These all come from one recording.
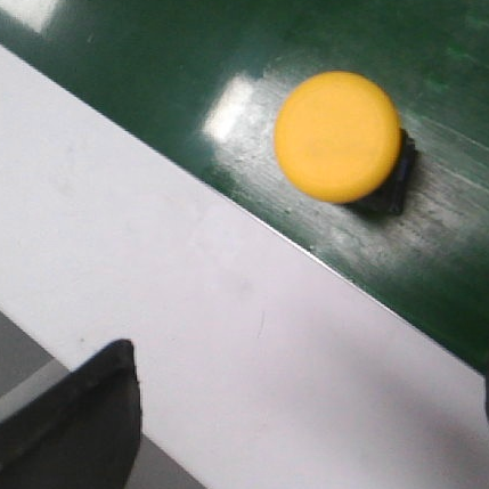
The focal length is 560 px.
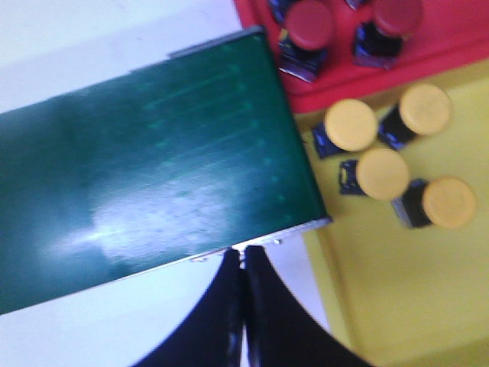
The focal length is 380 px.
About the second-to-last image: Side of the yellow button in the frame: right.
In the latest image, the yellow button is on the right.
